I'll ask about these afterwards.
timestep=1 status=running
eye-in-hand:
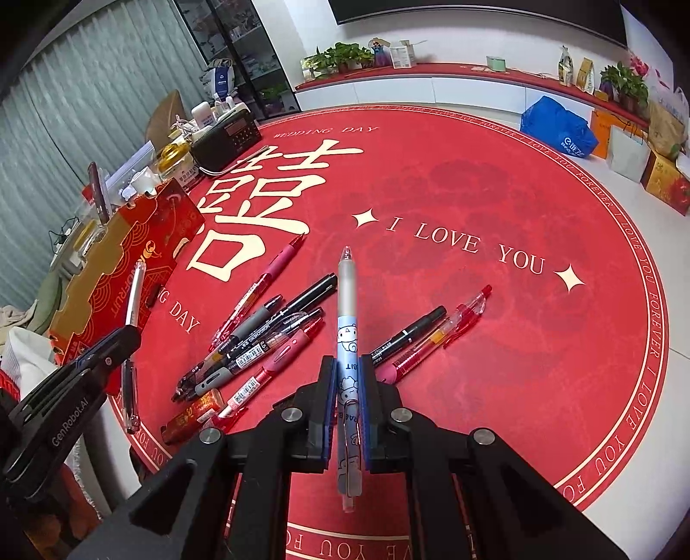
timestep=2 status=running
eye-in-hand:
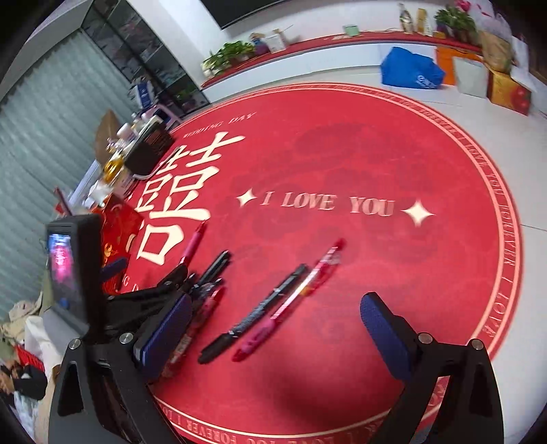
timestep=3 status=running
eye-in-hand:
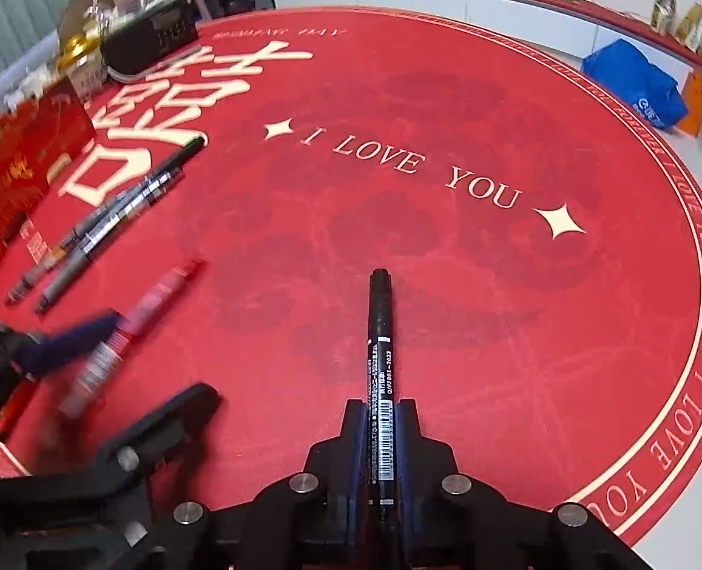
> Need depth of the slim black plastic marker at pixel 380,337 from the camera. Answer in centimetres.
It's roughly 13.4 cm from the lens.
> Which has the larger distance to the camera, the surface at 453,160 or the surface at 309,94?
Probably the surface at 309,94.
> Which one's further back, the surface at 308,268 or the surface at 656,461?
The surface at 308,268 is farther.
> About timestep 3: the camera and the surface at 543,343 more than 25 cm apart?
no
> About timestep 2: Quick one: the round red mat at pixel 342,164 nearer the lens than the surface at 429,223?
no
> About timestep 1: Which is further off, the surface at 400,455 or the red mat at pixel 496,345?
the red mat at pixel 496,345
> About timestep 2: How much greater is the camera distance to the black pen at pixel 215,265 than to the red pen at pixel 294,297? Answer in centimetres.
Close to 4.5 cm.
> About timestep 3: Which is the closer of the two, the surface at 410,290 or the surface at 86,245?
That's the surface at 410,290.
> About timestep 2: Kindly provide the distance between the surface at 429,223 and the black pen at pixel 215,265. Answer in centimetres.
Close to 21.4 cm.
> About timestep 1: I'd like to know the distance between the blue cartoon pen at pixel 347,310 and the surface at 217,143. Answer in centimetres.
roughly 51.4 cm
